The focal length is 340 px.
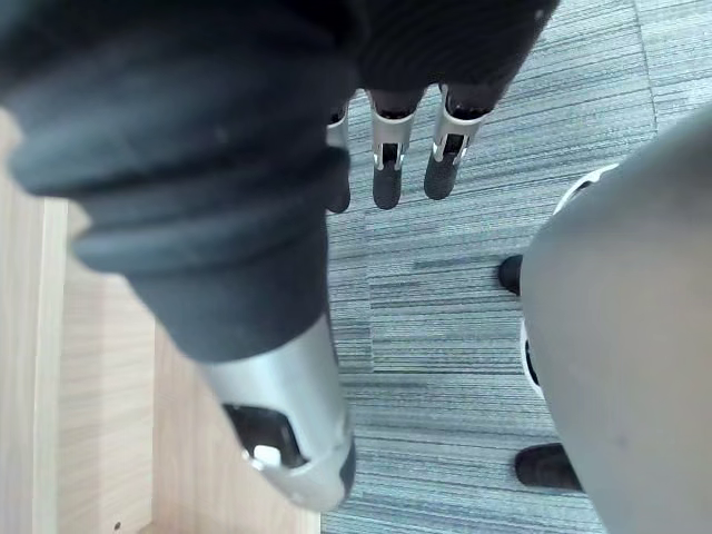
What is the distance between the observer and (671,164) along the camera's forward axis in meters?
0.105

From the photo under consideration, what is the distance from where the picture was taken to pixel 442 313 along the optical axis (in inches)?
23.51

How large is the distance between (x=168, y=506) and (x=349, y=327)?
0.517 m

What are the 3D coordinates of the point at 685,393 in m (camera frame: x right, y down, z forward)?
(0.103, 0.035, 0.100)

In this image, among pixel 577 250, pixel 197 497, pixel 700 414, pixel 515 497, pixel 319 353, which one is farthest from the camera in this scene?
pixel 197 497

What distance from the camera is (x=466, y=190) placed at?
599 millimetres

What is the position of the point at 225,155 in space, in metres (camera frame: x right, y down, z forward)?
(-0.015, -0.015, 0.042)

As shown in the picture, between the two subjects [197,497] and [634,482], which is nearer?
[634,482]

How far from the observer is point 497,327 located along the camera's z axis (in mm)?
563

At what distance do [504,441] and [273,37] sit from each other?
64.1 cm

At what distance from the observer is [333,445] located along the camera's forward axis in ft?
0.238

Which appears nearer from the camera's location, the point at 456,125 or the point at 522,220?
the point at 456,125

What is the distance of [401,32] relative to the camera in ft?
0.196

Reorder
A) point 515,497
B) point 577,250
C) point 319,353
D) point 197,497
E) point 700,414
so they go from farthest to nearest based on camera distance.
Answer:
point 197,497, point 515,497, point 577,250, point 700,414, point 319,353

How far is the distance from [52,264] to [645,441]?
37.5 centimetres

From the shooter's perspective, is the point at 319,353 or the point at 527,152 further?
the point at 527,152

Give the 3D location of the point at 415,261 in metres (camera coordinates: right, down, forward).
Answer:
(0.128, -0.030, 0.622)

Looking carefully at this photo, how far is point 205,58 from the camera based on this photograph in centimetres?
3.8

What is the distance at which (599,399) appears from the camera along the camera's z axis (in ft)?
0.408

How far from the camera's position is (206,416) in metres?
0.667

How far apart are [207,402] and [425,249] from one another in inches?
20.31

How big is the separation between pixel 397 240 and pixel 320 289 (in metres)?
0.591
